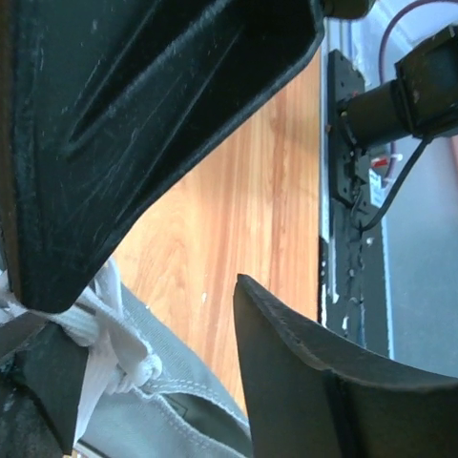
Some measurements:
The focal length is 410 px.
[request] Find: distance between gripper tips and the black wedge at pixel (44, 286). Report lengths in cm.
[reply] That's about 7.3 cm.
